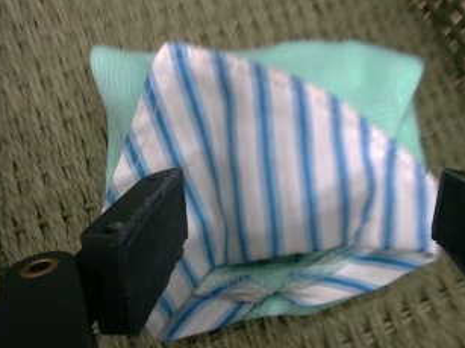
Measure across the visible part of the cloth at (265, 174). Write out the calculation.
Actual size ≈ 10.2 cm
Edge pixels: (238, 57), (296, 304)
Size in the image = sqrt((296 - 238)^2 + (304 - 57)^2) = 254 px
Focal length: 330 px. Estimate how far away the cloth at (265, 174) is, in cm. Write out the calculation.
Distance from the camera = focal length * actual size / size in the image = 330 * 10.2 / 254 = 13.3 cm
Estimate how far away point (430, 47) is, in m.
0.196
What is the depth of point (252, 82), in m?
0.121
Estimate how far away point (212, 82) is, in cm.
12.1
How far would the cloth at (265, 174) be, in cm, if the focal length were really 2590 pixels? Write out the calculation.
Distance from the camera = focal length * actual size / size in the image = 2590 * 10.2 / 254 = 104.0 cm
